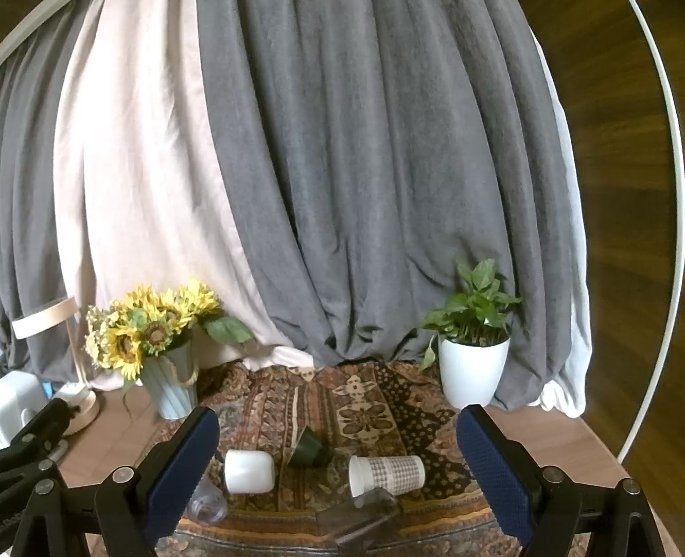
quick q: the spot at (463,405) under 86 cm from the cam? yes
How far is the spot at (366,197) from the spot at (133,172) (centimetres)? 50.5 cm
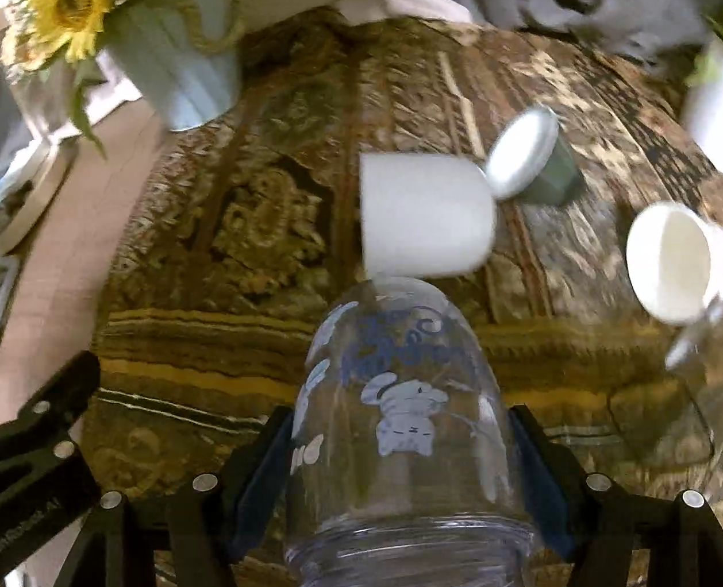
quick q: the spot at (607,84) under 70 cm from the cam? yes
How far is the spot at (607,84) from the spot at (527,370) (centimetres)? 40.2 cm
